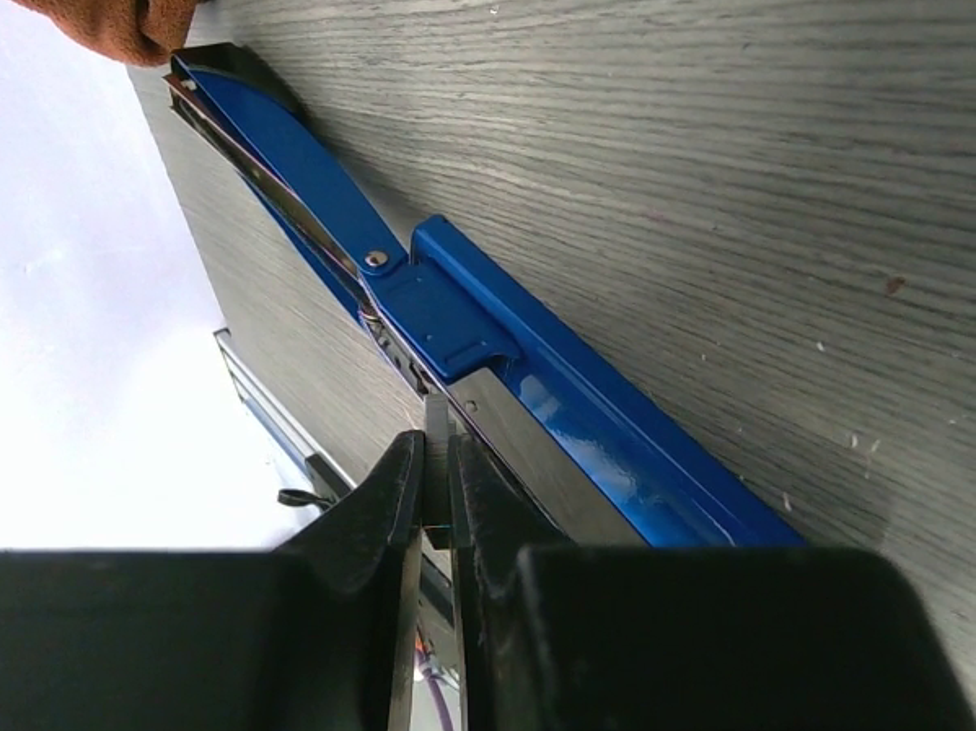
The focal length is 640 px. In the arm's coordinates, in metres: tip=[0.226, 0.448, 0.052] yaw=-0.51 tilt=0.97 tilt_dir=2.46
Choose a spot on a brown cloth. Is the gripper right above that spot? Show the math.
Brown cloth: at (131, 18)
Going straight down, the gripper lands at: (556, 385)
Offset right in the image ~ -0.193 m
Offset up in the image ~ 0.056 m
Image right, in the arm's axes = (cos(yaw), sin(yaw)) = (cos(-0.51), sin(-0.51)) = (0.873, -0.488)
Image up, in the arm's axes = (-sin(yaw), cos(yaw)) = (0.488, 0.873)
Move = offset right * image right + offset up * image up = -0.193 * (0.873, -0.488) + 0.056 * (0.488, 0.873) = (-0.141, 0.143) m
Goal = tip + move = (0.226, 0.448) + (-0.141, 0.143) = (0.085, 0.591) m
Length of the move = sqrt((-0.141)**2 + 0.143**2) = 0.201 m
Lined up (within 0.02 m)? 0.201 >= 0.02, so no
